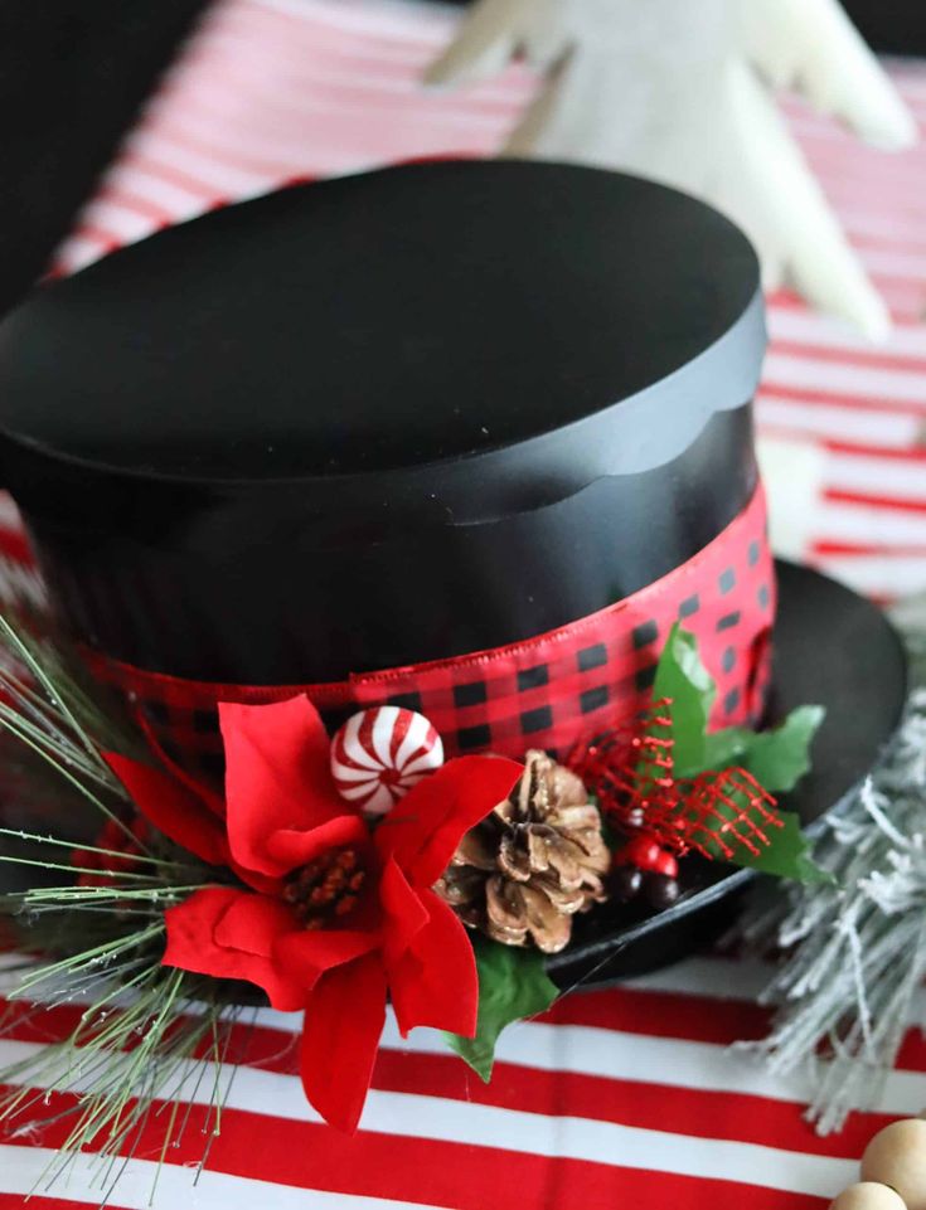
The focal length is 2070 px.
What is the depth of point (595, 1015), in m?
0.532
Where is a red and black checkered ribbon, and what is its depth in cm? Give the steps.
Pixel: (527, 669)
Opposite edges: (154, 734), (769, 623)
Size in pixels = √((769 − 154)² + (734 − 623)²) = 625 px
Actual size ≈ 14.8 cm
Distance = focal length × actual size ÷ size in pixels = 2070 × 14.8 ÷ 625 = 49.0 cm
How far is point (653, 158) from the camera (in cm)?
68.9
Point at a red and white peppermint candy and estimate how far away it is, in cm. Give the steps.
Pixel: (383, 756)
Opposite edges: (338, 787), (430, 724)
Size in pixels = √((430 − 338)² + (787 − 724)²) = 112 px
Actual size ≈ 2.5 cm
Distance = focal length × actual size ÷ size in pixels = 2070 × 2.5 ÷ 112 = 46.2 cm
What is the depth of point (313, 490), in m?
0.448
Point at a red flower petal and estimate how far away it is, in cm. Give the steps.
Pixel: (343, 1039)
Opposite edges: (330, 1125), (358, 958)
Size in pixels = √((358 − 330)² + (1125 − 958)²) = 169 px
Actual size ≈ 3.8 cm
Distance = focal length × actual size ÷ size in pixels = 2070 × 3.8 ÷ 169 = 46.5 cm
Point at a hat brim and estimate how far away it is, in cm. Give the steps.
Pixel: (842, 758)
Opposite edges: (604, 985), (883, 615)
Size in pixels = √((883 − 604)² + (985 − 615)²) = 463 px
Actual size ≈ 12.1 cm
Distance = focal length × actual size ÷ size in pixels = 2070 × 12.1 ÷ 463 = 54.1 cm
